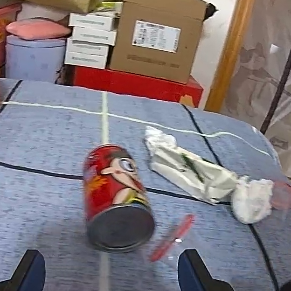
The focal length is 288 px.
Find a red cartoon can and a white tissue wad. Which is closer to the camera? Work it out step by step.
Red cartoon can: pixel (116, 197), depth ≈ 20.1 cm
White tissue wad: pixel (252, 200), depth ≈ 26.5 cm
Compare the depths: 20.1 < 26.5
Closer to the camera: red cartoon can
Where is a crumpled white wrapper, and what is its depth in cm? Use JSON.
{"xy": [191, 169], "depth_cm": 28.8}
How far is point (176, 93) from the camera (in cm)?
83.2
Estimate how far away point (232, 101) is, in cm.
128.0
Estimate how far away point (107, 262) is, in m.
0.211
